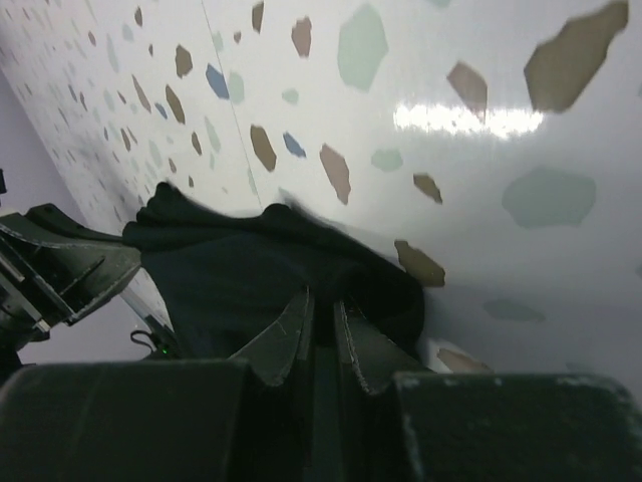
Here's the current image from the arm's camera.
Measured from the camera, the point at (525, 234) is 0.09 meters away.
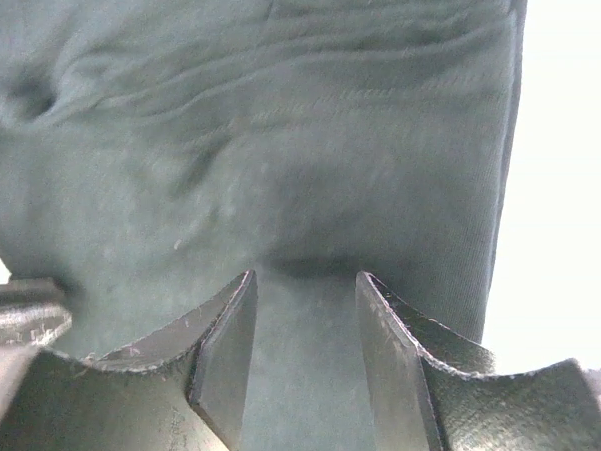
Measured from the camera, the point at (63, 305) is 0.20 meters away.
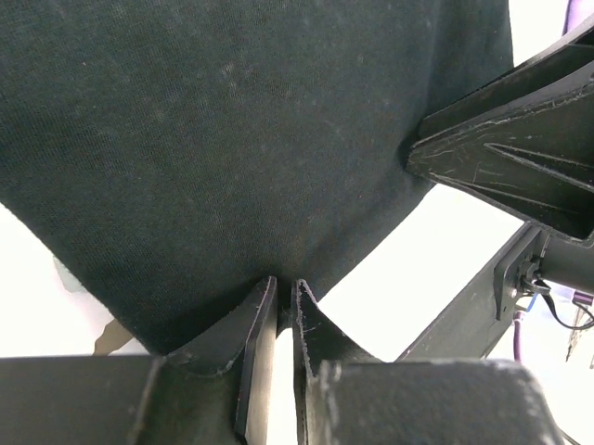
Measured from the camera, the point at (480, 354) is 0.37 meters away.
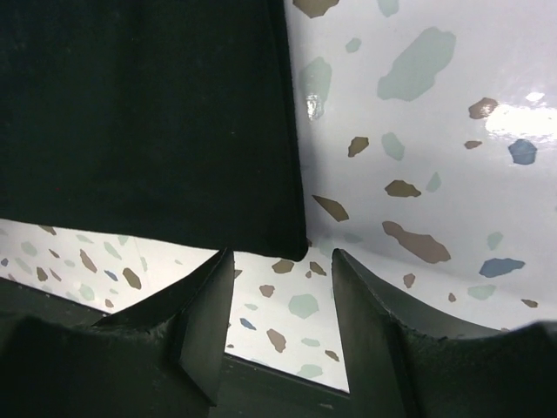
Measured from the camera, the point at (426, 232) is 0.14 meters away.
